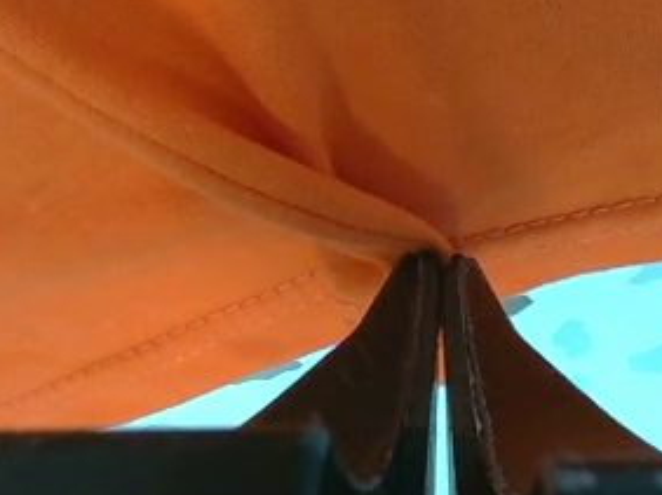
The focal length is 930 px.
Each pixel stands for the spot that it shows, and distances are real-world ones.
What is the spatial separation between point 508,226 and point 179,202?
0.178ft

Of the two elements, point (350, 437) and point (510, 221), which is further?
point (510, 221)

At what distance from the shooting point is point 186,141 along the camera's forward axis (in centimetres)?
13.4

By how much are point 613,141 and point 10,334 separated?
0.111 metres

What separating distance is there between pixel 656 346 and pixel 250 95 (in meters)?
0.119

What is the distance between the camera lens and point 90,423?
0.658 feet

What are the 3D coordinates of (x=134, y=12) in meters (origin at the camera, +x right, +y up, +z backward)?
(-0.025, 0.030, -0.118)

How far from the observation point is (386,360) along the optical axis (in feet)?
0.321

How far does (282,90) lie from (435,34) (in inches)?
0.89

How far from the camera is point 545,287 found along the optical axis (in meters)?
0.179

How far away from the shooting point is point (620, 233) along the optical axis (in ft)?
0.505

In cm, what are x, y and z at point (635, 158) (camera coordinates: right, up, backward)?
(4.9, 1.4, -14.3)

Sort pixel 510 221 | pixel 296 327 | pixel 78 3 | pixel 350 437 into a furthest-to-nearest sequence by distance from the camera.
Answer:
pixel 296 327, pixel 510 221, pixel 78 3, pixel 350 437

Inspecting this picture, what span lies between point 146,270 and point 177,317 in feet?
0.053

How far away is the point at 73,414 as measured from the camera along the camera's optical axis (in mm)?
197

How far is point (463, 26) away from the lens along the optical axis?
0.397 feet

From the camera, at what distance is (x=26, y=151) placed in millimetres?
137

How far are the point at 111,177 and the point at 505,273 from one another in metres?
0.069

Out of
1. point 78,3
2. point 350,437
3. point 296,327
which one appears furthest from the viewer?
point 296,327

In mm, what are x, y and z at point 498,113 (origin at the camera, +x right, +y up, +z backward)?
(25, 20, -134)

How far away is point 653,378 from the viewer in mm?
214
